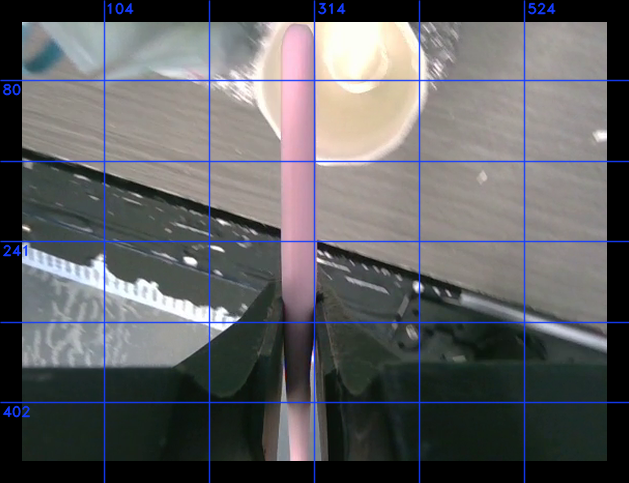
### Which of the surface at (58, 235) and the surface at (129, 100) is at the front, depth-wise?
surface at (129, 100)

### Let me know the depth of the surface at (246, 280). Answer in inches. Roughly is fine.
17

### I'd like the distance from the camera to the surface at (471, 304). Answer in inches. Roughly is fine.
16

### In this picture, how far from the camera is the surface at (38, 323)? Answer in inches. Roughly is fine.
21

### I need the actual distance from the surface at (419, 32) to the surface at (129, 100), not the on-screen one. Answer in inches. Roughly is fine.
9

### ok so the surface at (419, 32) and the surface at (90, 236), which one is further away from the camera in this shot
surface at (90, 236)

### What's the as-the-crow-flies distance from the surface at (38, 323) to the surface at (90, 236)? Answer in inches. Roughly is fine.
7

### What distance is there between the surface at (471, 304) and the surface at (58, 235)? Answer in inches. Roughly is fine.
16

